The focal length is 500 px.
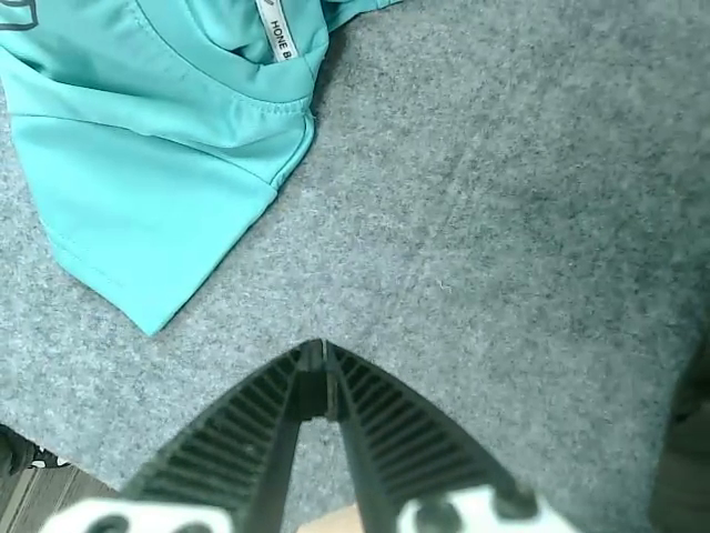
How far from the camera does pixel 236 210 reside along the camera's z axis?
0.250 m

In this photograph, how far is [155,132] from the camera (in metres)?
0.241

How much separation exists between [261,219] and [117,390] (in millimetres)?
125

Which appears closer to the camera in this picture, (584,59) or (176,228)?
(584,59)

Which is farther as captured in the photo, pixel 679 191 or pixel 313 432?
pixel 313 432

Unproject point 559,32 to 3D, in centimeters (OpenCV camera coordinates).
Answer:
(9.4, -10.7, 23.0)

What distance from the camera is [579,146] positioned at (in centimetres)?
23.4

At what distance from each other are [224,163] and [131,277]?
0.078 meters

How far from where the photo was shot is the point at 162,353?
0.885 ft

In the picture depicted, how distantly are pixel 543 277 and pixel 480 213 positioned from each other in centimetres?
4.2

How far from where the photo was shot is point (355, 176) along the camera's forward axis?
248 millimetres

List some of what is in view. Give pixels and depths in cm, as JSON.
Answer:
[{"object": "teal shirt", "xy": [145, 167], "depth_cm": 25.2}]

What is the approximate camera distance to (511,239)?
24.1 centimetres

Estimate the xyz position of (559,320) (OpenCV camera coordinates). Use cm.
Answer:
(9.9, 2.5, 24.2)

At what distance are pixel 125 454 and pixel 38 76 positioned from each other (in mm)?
198

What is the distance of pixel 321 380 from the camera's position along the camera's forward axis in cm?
12.1

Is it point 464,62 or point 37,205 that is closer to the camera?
point 464,62

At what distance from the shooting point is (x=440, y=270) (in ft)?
0.809
